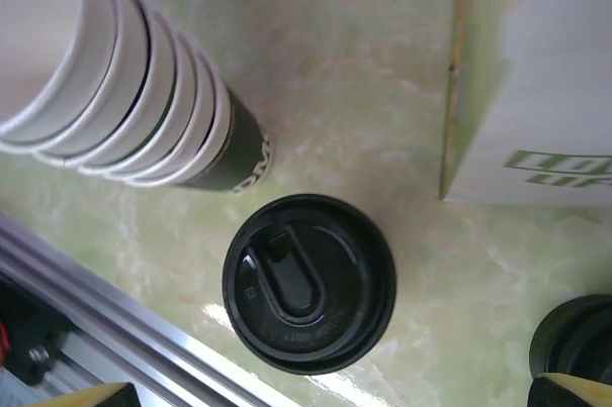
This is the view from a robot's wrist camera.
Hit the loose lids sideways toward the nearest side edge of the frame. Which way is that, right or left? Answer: right
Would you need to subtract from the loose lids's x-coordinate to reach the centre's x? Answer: yes
